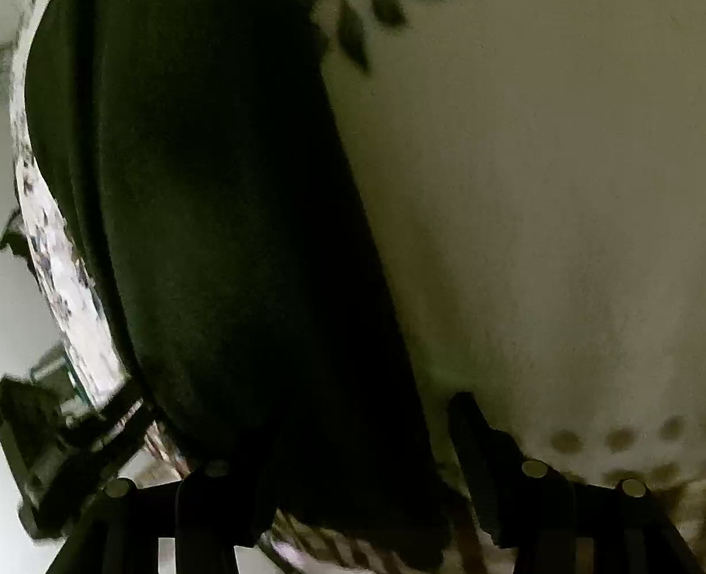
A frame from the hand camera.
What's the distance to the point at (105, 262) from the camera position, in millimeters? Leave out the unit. 177
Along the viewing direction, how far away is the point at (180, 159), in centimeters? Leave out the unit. 10.6
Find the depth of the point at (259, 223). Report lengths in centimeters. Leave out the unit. 9.5
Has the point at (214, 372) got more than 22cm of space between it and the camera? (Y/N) N.
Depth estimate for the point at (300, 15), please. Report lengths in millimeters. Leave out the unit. 73
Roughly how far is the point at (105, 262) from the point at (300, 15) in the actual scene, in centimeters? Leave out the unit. 18.1
